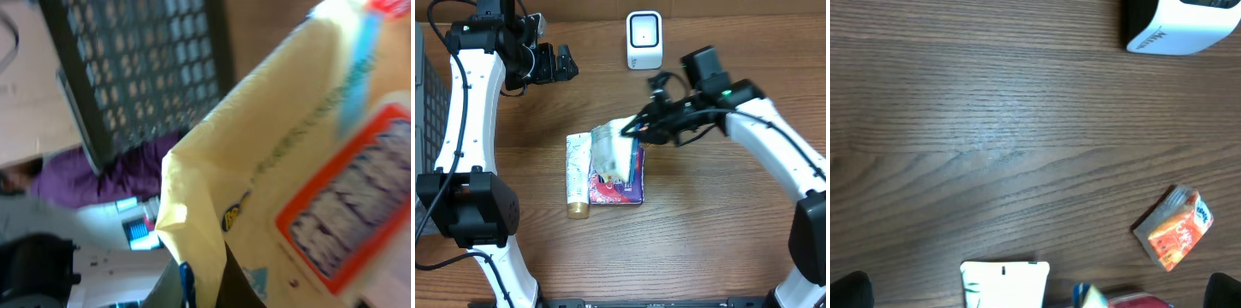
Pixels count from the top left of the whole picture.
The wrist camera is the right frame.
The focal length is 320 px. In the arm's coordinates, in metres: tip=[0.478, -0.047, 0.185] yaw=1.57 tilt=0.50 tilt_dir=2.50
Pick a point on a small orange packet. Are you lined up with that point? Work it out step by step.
Small orange packet: pixel (1174, 228)
Spot straight below the gripper: (962, 202)
Gap right in the picture ≈ 0.194 m
Gap up in the picture ≈ -0.026 m
Picture right, in the arm's axes = (cos(yaw), sin(yaw)) = (cos(1.57), sin(1.57)) = (0.001, 1.000)
Picture up, in the arm's axes = (-sin(yaw), cos(yaw)) = (-1.000, 0.001)
Move = gap right × picture right + gap up × picture up = 0.194 × (0.001, 1.000) + (-0.026) × (-1.000, 0.001) = (0.026, 0.194) m
Target = tip + move = (0.478, -0.047) + (0.026, 0.194) = (0.504, 0.147) m
Length of the move = √(0.026² + 0.194²) = 0.196 m
Lined up (within 0.02 m)? 0.196 ≥ 0.02, so no
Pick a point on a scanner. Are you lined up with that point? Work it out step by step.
Scanner: pixel (1184, 23)
Spot straight below the gripper: (962, 202)
Gap right in the picture ≈ 0.172 m
Gap up in the picture ≈ 0.152 m
Picture right, in the arm's axes = (cos(yaw), sin(yaw)) = (cos(1.57), sin(1.57)) = (0.001, 1.000)
Picture up, in the arm's axes = (-sin(yaw), cos(yaw)) = (-1.000, 0.001)
Move = gap right × picture right + gap up × picture up = 0.172 × (0.001, 1.000) + 0.152 × (-1.000, 0.001) = (-0.152, 0.172) m
Target = tip + move = (0.478, -0.047) + (-0.152, 0.172) = (0.326, 0.125) m
Length of the move = √((-0.152)² + 0.172²) = 0.230 m
Lined up (within 0.02 m)? 0.230 ≥ 0.02, so no
